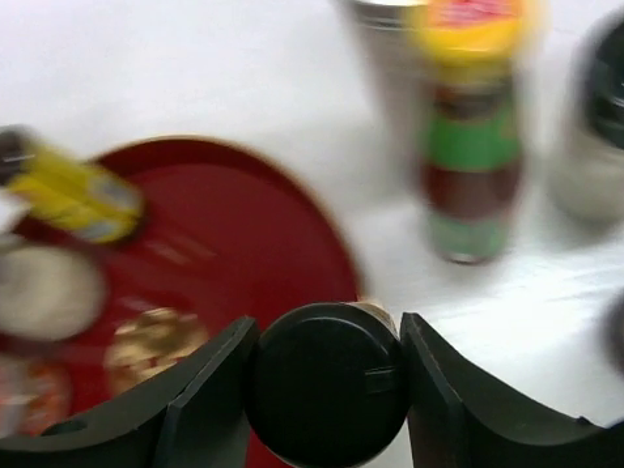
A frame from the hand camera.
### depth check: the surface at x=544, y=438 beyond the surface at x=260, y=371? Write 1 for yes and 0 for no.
0

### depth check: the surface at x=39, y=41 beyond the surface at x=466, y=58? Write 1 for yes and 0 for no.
1

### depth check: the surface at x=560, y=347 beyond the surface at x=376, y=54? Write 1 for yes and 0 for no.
1

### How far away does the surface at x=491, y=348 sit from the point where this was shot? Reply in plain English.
Looking through the camera, the surface at x=491, y=348 is about 11.2 inches away.

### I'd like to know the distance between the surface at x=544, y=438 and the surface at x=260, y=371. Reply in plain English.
The distance separating the surface at x=544, y=438 and the surface at x=260, y=371 is roughly 3.0 inches.

